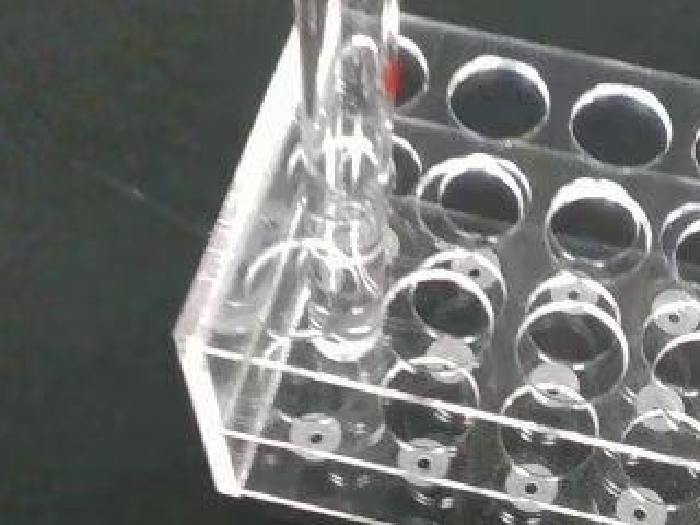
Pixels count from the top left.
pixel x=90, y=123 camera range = 339 millimetres.
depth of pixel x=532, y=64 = 257 millimetres.
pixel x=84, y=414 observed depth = 300 millimetres.
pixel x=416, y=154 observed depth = 254 millimetres.
